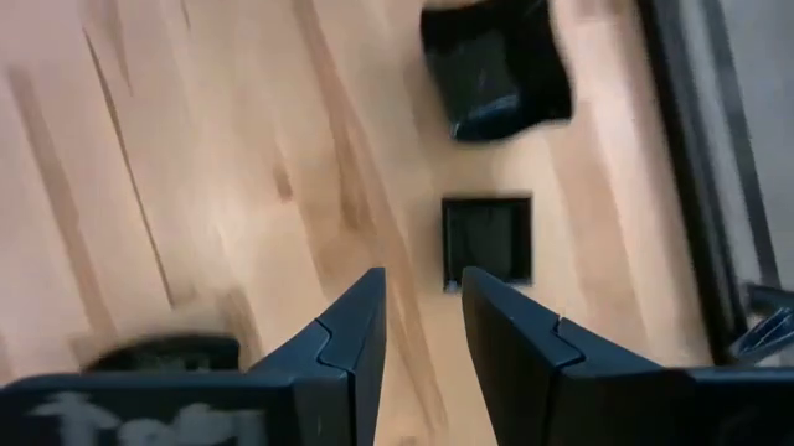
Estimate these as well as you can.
Question: What's the forward offset of the rounded plate at column 498, row 68 from the fingertips along the tool axis?
Answer: 19.2 cm ahead.

Question: What's the forward offset of the square plate at column 488, row 239 from the fingertips along the tool axis?
Answer: 14.7 cm ahead.

Question: Looking at the wrist camera feed, what's the up/down separation between the rounded plate at column 498, row 68 and the gripper's pointing line?
Answer: 5.6 cm up relative to the gripper axis.

